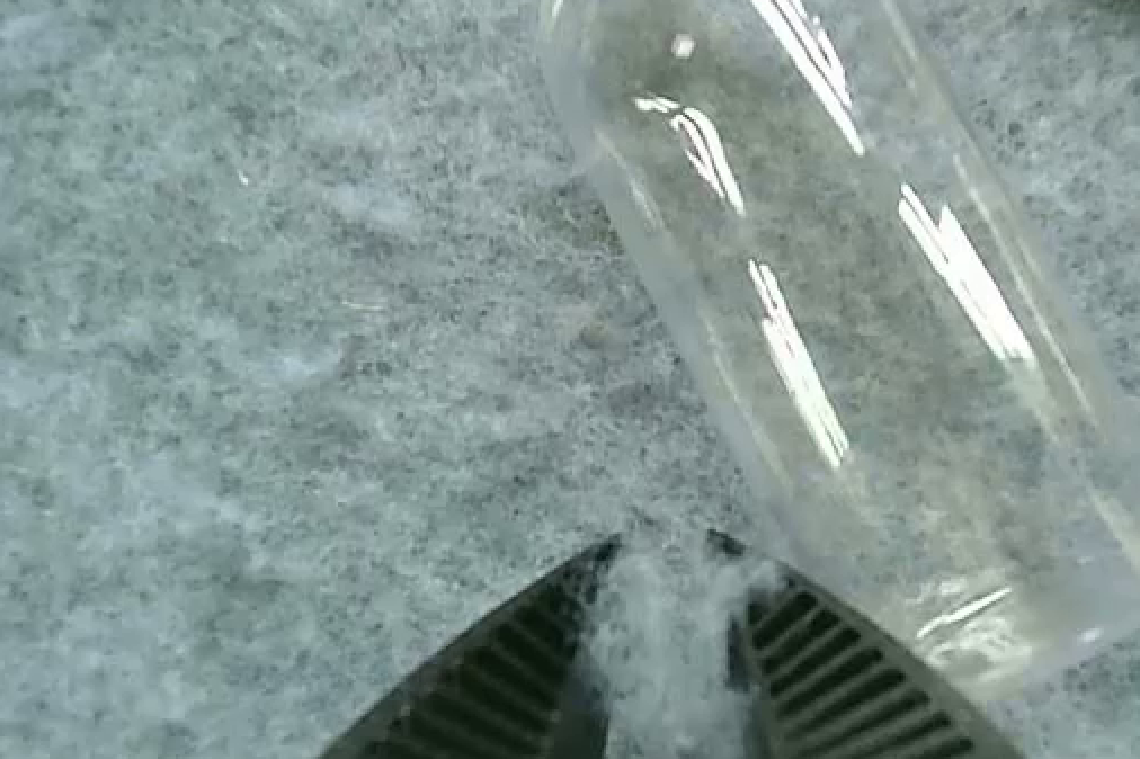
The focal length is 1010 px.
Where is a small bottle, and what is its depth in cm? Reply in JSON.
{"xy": [940, 451], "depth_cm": 13.8}
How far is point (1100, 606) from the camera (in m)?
0.134
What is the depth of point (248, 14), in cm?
15.0
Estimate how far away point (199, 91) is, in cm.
14.9
